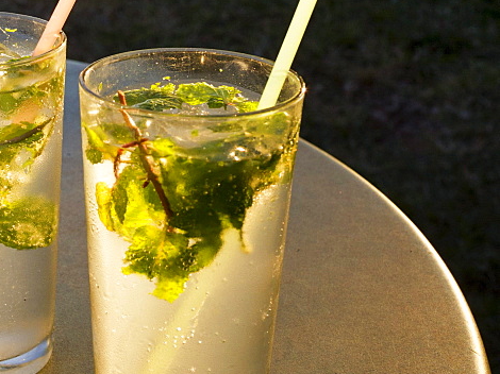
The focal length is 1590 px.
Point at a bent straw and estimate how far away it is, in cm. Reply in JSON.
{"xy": [269, 101], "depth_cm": 49.5}
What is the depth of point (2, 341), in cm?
54.2
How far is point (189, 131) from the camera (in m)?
0.472
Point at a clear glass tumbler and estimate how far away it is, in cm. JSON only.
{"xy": [185, 247], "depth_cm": 48.9}
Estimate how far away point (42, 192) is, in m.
0.535
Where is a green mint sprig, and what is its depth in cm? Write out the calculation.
Location: (185, 185)
Endpoints: (123, 238), (283, 115)
Apparent size = √((283 - 123)² + (238 - 115)²) = 202 px
Real size ≈ 6.2 cm
Distance from the camera = focal length × real size / apparent size = 1590 × 6.2 / 202 = 48.8 cm
